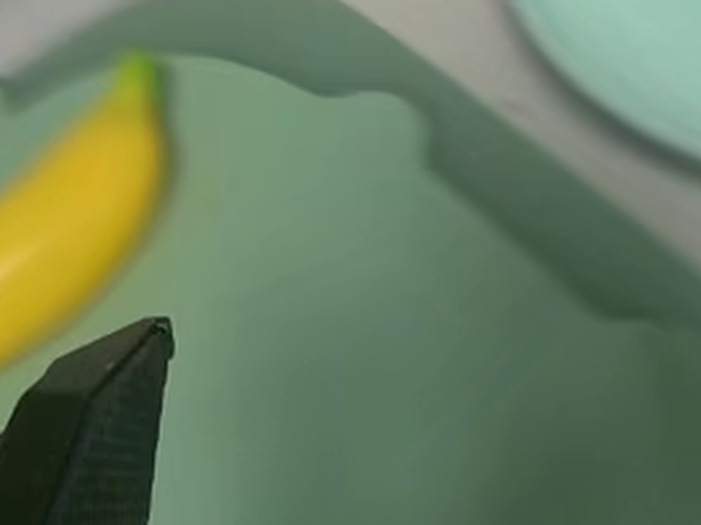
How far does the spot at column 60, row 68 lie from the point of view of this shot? Close to 31.7 cm.
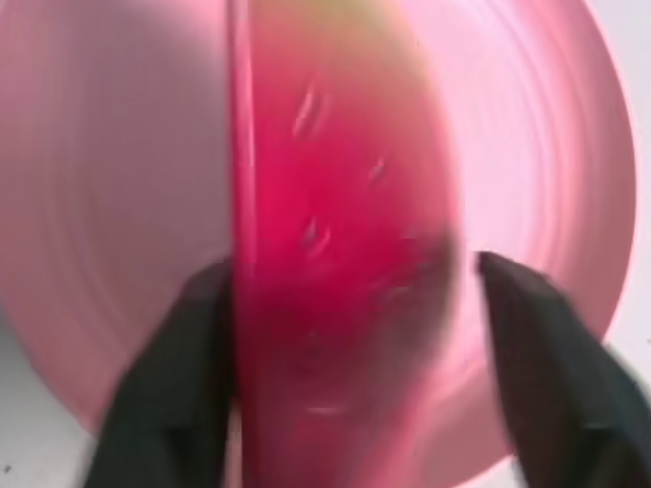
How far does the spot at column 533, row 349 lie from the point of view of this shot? Close to 9.9 cm.
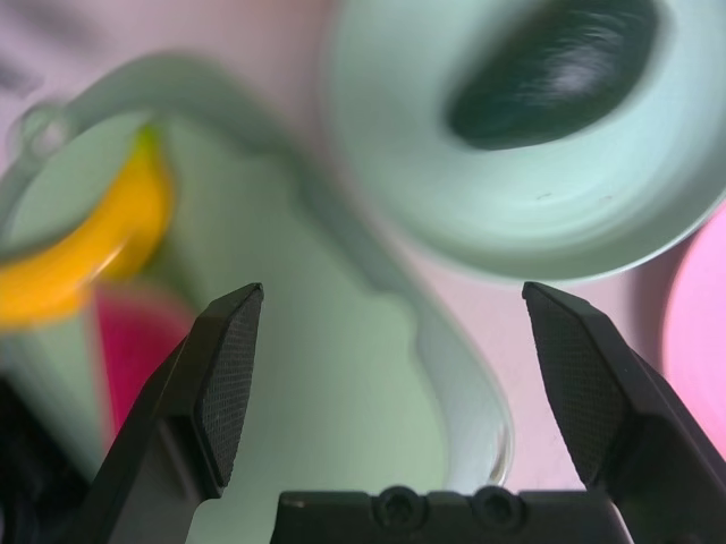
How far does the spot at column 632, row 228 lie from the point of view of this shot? Close to 20.3 cm.
